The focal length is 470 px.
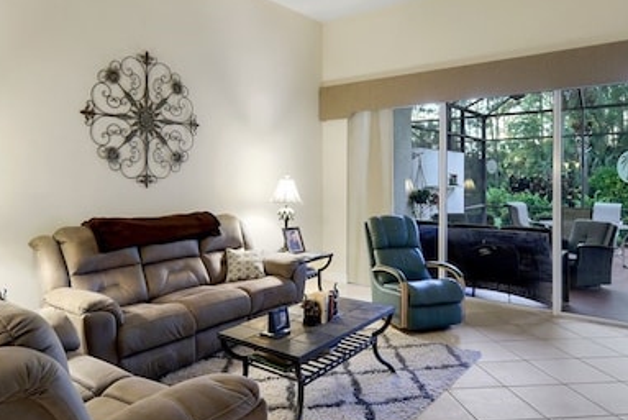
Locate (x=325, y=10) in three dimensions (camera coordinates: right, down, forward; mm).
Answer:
(120, -2369, 5450)

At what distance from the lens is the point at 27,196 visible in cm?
317

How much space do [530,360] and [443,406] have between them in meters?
1.09

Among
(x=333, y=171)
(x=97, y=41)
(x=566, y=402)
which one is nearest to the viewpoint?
(x=566, y=402)

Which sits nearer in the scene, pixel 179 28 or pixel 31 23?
pixel 31 23

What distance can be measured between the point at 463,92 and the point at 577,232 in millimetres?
1717

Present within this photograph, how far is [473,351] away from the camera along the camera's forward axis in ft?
12.0

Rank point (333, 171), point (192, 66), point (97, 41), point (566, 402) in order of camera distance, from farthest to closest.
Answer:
point (333, 171)
point (192, 66)
point (97, 41)
point (566, 402)

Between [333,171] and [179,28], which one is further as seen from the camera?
[333,171]

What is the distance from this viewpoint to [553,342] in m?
3.97

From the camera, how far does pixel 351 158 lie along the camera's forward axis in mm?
5829

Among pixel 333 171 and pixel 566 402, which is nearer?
pixel 566 402

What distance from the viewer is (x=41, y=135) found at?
3232 millimetres

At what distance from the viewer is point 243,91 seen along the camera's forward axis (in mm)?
4843

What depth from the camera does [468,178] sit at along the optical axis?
5.32 meters

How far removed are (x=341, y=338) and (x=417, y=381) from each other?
793 millimetres

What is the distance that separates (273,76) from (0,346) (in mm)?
4455

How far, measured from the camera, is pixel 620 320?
175 inches

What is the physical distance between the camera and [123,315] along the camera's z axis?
288 cm

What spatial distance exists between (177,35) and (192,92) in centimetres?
53

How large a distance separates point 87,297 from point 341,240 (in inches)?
142

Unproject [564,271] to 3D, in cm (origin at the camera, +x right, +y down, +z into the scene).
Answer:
(238, 58, 472)

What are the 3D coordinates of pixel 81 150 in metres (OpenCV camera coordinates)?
(-1.82, -0.47, 3.48)
